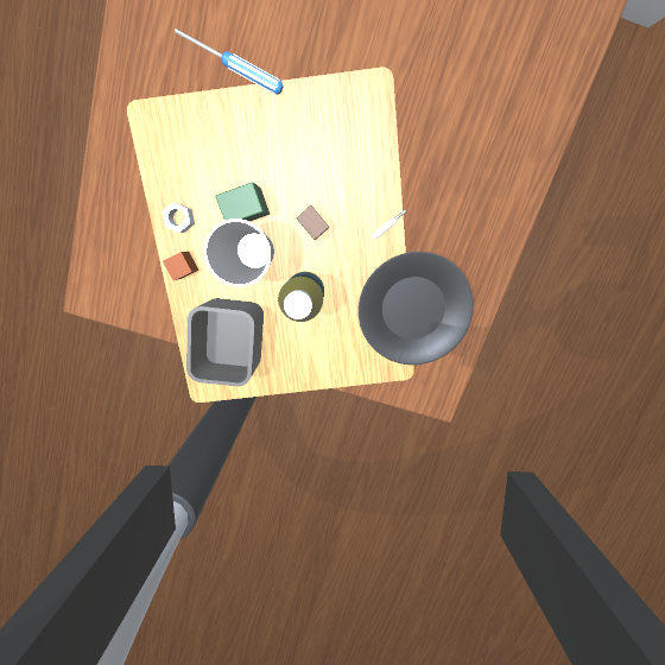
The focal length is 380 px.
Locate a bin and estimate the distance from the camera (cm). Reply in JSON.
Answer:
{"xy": [225, 341], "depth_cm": 53.3}

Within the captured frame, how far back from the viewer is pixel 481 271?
0.514 m

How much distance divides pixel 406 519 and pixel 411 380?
1149 mm

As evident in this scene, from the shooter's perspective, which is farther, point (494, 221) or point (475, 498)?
point (475, 498)

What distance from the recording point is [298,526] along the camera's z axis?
1.485 meters

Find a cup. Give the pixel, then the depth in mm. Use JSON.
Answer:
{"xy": [238, 252], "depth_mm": 503}

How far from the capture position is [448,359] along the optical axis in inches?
21.40

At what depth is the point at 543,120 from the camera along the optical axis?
1.541ft

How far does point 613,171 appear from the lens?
46.29 inches

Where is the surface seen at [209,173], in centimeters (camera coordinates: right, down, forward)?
(-15.6, -20.2, 48.4)

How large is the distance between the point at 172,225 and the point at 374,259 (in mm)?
263

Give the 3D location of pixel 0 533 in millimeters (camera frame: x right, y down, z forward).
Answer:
(-1304, 791, 1493)

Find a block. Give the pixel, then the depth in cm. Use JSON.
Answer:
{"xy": [312, 222], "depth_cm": 46.6}

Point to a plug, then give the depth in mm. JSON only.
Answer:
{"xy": [387, 226], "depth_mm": 491}

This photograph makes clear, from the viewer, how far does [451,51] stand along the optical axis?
0.452m

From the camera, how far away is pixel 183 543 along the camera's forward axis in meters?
1.504

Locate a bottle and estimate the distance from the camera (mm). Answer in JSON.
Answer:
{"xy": [302, 297], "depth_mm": 402}

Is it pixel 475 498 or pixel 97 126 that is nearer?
pixel 97 126

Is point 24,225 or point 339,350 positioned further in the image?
point 24,225

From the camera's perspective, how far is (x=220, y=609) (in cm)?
158.3

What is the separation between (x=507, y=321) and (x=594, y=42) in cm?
93.7

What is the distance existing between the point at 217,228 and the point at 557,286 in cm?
121.9

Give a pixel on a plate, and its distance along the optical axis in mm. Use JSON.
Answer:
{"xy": [416, 308], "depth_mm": 521}
